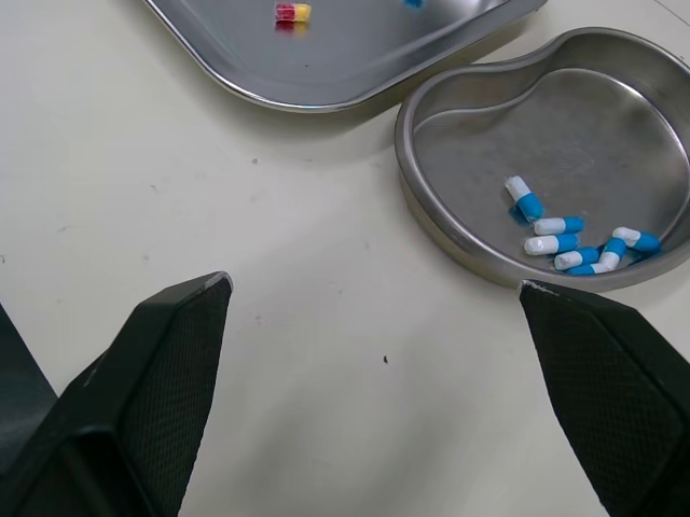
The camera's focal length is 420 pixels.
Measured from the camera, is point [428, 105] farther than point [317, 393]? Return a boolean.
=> True
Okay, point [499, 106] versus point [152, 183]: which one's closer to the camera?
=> point [152, 183]
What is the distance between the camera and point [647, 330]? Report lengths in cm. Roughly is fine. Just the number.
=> 7
